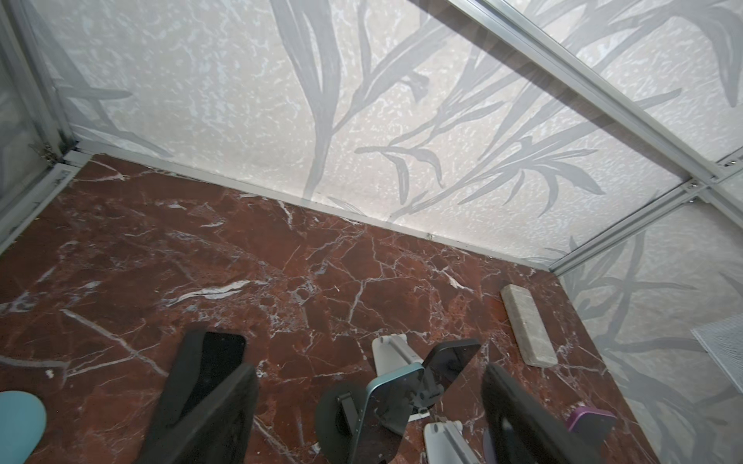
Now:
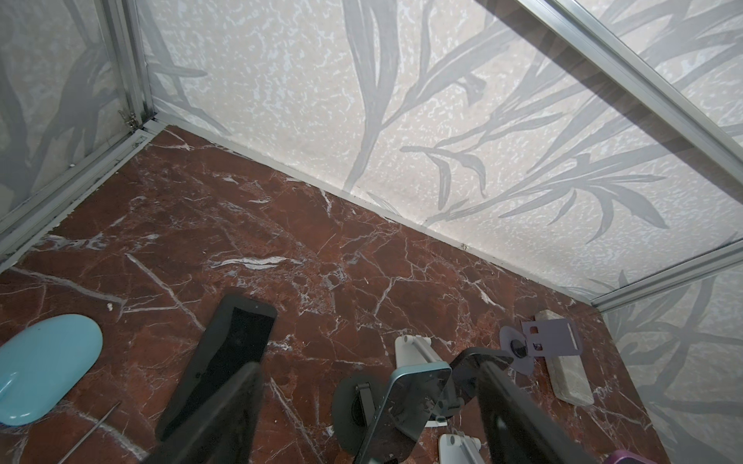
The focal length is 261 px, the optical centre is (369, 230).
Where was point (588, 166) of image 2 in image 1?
[531, 147]
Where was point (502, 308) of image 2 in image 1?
[471, 290]
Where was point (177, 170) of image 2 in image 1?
[112, 204]
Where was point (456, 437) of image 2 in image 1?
[439, 425]
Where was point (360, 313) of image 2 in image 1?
[334, 323]
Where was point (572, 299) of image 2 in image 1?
[532, 269]
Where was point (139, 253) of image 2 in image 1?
[79, 306]
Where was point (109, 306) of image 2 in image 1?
[49, 373]
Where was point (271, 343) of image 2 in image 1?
hidden
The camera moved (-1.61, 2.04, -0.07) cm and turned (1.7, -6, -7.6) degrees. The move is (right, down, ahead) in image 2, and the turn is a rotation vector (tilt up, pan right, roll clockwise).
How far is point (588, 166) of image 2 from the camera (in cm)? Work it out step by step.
In image 1: (531, 147)
Lens distortion: small
With the camera's turn undone = (531, 147) rotated by (-1.7, 6, 7.6) degrees = (580, 175)
Disparity in y = 175 - 166 = 9 px, too small to triangulate
Estimated depth ≈ 48.5 cm
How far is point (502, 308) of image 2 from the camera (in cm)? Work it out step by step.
In image 1: (471, 290)
Lens distortion: small
With the camera's turn undone = (471, 290) rotated by (-1.7, 6, 7.6) degrees = (495, 317)
Disparity in y = 317 - 308 = 9 px, too small to triangulate
Estimated depth ≈ 56.1 cm
